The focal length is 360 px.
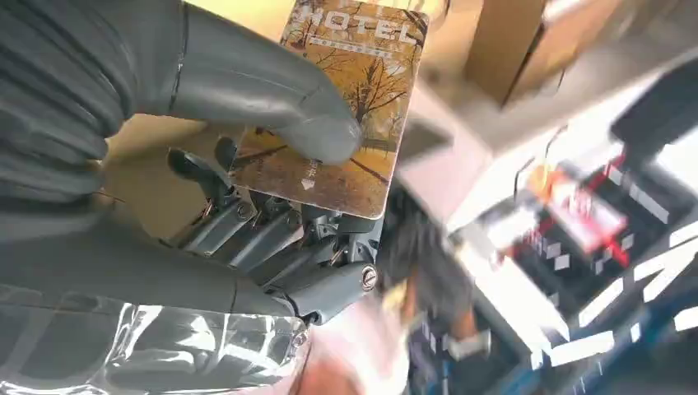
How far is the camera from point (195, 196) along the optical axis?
1.211 feet

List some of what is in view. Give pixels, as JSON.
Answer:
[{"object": "card", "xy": [346, 91]}]
